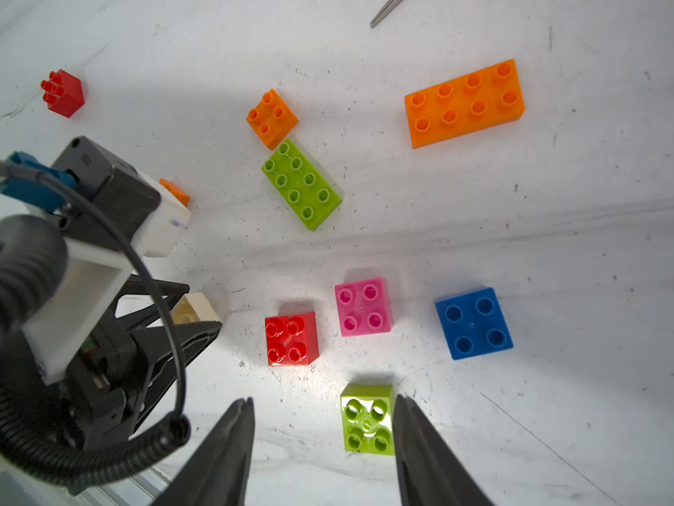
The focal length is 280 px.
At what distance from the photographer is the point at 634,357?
154mm

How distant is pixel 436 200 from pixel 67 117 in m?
0.416

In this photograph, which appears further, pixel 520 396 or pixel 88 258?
pixel 520 396

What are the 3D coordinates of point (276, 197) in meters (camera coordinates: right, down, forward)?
(-0.049, -0.042, 0.226)

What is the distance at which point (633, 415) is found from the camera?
0.152 meters

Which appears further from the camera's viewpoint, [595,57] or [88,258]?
[595,57]

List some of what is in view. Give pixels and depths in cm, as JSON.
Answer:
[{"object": "red brick", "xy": [291, 337], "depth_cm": 19.4}, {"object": "lime square", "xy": [367, 418], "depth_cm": 17.3}, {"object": "pink brick", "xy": [364, 305], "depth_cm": 17.9}]

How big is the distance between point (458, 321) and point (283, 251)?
0.130 meters

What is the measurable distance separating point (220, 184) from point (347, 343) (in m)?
0.164

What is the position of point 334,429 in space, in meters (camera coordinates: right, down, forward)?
(-0.002, 0.115, 0.198)

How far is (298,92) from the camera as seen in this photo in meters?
0.227

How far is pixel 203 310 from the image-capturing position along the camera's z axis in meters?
0.223

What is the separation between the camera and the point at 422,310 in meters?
0.187

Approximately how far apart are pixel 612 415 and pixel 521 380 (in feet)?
0.136

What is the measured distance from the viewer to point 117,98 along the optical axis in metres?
0.293

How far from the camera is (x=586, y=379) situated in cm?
15.9

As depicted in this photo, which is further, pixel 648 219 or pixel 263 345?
pixel 263 345

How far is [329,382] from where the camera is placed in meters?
0.202
